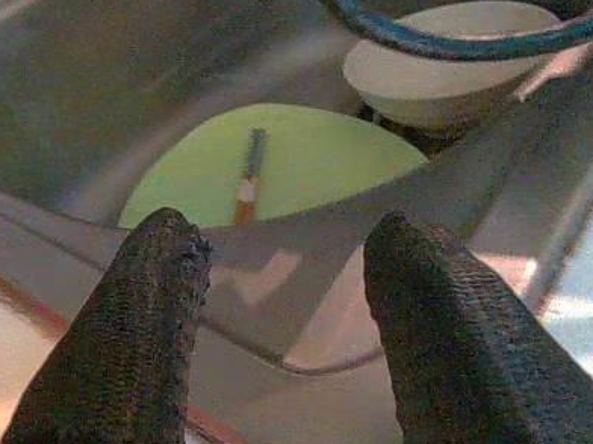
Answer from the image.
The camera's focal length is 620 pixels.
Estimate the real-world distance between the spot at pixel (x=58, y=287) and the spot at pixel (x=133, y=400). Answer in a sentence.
My estimate is 4.7 in.

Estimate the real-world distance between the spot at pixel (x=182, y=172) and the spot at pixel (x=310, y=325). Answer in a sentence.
My estimate is 12.7 in.

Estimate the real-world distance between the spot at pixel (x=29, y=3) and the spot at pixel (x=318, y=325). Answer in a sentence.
My estimate is 14.3 in.

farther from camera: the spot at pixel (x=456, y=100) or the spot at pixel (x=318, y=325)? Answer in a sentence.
The spot at pixel (x=456, y=100) lies farther out.

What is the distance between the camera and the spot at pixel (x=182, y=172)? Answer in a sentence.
I'd say 17.7 in.

